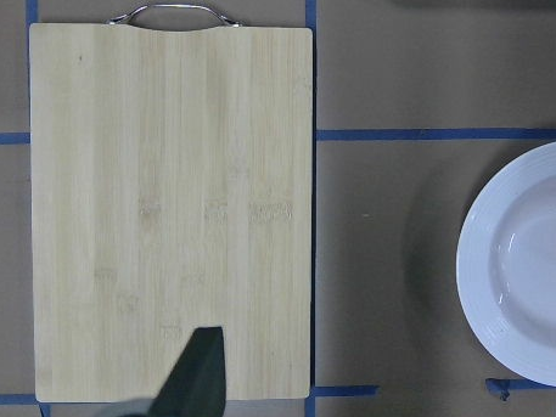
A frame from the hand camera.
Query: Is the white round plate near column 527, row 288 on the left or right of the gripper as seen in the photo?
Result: right
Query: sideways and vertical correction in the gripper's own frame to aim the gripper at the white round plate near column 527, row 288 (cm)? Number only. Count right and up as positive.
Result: (15.5, -12.1)
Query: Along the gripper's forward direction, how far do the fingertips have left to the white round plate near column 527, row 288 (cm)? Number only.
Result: 35.3
